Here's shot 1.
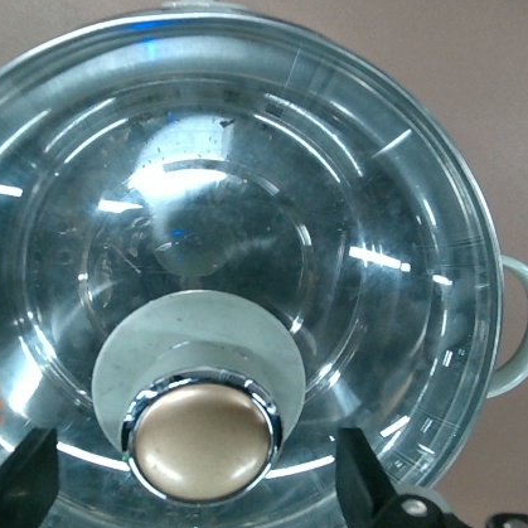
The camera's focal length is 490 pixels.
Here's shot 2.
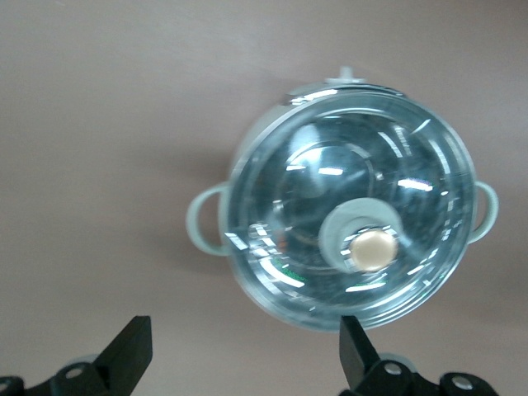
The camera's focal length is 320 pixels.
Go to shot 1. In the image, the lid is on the left.
